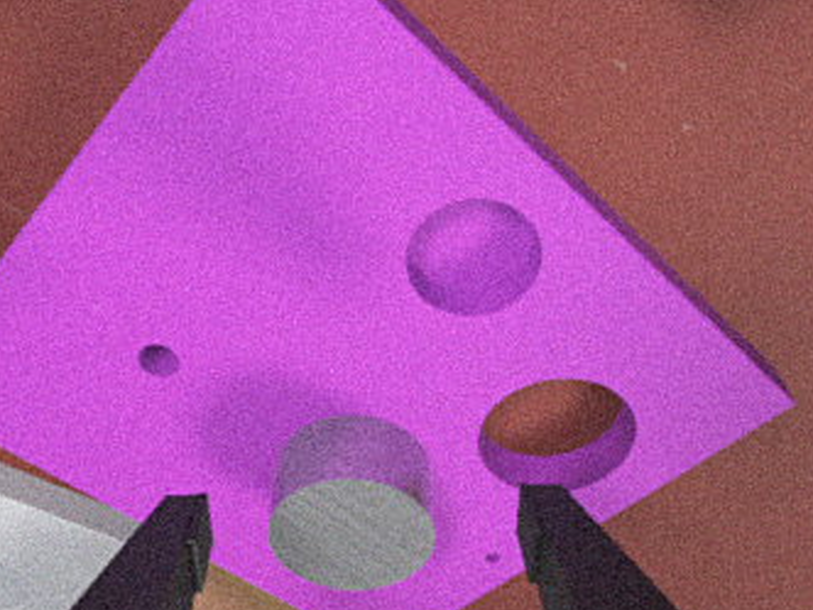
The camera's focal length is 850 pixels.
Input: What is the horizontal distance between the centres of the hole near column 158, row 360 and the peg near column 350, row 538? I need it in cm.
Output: 6cm
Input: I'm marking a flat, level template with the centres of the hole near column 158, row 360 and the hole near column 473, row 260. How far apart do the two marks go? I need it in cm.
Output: 8cm
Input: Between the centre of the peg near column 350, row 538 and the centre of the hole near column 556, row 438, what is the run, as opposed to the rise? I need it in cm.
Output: 5cm
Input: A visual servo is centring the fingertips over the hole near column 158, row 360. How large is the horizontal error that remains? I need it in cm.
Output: 5cm
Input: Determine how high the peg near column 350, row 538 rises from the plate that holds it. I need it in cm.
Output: 2cm
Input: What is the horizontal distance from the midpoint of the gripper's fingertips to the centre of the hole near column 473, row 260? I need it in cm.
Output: 4cm
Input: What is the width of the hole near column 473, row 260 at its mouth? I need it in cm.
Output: 3cm
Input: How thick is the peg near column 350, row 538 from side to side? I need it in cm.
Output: 4cm
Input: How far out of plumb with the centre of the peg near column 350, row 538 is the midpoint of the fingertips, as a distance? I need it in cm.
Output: 3cm
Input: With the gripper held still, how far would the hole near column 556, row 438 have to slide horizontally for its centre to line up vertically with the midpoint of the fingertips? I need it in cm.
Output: 5cm
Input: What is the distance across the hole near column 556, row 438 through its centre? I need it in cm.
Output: 4cm
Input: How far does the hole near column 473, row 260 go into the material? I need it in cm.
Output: 1cm
